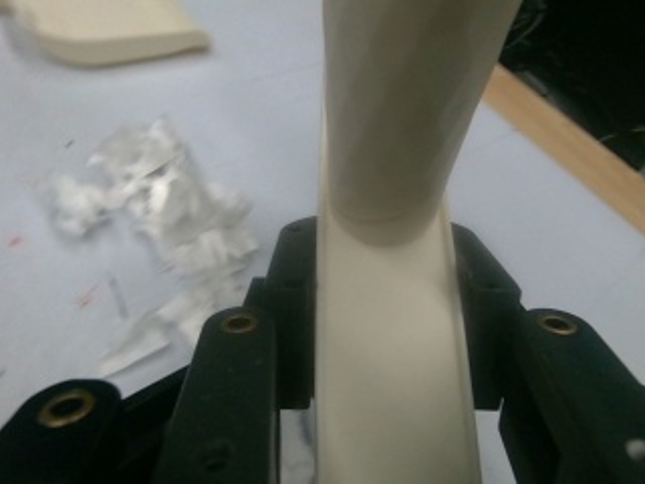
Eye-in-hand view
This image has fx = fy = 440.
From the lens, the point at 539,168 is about 299mm away.
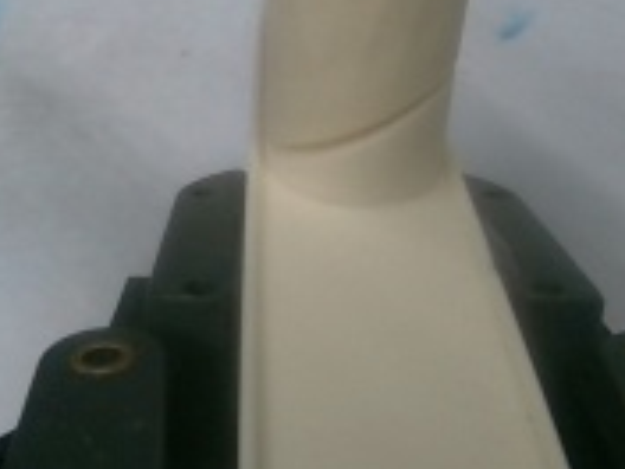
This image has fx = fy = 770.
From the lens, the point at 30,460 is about 59mm away.
